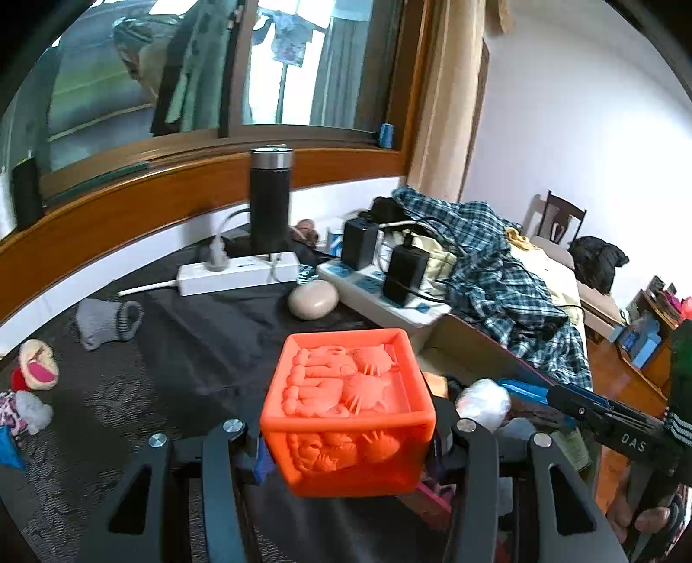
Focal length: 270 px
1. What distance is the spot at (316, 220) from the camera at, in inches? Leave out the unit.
30.5
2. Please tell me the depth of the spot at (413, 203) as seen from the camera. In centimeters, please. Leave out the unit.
67.6
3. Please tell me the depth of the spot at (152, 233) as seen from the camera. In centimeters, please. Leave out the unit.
38.3
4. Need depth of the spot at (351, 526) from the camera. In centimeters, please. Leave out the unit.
15.2
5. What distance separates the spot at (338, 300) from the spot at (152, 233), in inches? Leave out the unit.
14.8
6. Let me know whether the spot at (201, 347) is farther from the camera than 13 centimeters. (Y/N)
Y
